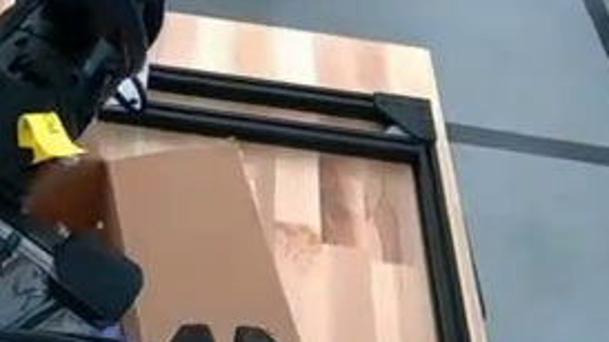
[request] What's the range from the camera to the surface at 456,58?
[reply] It's roughly 230.4 centimetres from the lens.
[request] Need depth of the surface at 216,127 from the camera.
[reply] Approximately 73.3 centimetres.
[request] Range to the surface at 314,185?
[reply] Estimated at 72.4 centimetres.
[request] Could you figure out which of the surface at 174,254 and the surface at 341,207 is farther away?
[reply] The surface at 341,207, I'd say.
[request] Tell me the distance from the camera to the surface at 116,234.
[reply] 53.5 centimetres or so.
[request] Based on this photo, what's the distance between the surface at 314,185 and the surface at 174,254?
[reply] About 24.2 centimetres apart.
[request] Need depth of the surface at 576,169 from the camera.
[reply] 208.2 centimetres.
